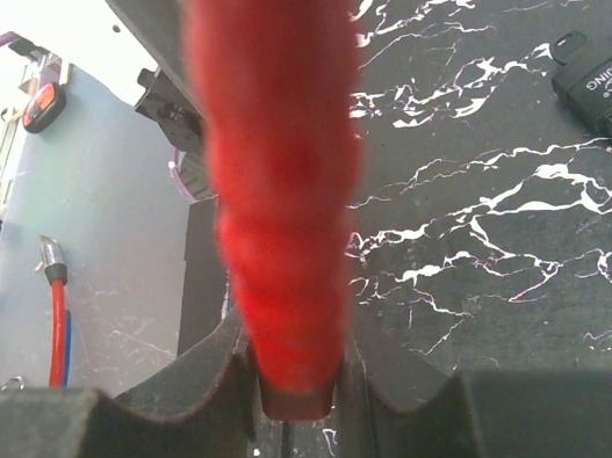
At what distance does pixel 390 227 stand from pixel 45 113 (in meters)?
0.605

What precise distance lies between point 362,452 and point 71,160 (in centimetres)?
72.2

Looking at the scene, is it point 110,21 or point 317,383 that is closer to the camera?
point 317,383

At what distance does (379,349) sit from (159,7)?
0.292 feet

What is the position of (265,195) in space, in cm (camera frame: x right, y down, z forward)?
(-0.7, -0.5, 8.2)

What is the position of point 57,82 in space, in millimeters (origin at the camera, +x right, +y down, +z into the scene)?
(-392, -231, 794)

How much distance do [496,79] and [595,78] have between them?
8.3 cm

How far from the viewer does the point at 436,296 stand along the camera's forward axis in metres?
0.366

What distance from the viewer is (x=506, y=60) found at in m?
0.408

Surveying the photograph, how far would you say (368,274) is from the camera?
401 millimetres

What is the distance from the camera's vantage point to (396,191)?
0.416 m

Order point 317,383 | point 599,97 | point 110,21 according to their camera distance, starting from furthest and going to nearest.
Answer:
1. point 110,21
2. point 599,97
3. point 317,383

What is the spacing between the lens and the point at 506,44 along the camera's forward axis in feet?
1.358

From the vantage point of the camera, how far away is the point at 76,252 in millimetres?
616

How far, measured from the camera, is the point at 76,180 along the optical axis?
2.225 ft

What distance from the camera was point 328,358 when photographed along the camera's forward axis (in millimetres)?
114

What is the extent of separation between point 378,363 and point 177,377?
34mm

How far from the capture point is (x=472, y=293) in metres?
0.353

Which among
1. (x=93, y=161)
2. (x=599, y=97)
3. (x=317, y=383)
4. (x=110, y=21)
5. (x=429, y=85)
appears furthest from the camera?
(x=93, y=161)

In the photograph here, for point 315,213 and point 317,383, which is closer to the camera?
point 315,213

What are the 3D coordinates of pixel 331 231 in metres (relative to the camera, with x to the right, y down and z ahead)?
(0.005, 0.000, 0.089)

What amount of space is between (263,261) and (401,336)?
0.295 metres

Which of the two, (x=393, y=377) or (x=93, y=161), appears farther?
(x=93, y=161)
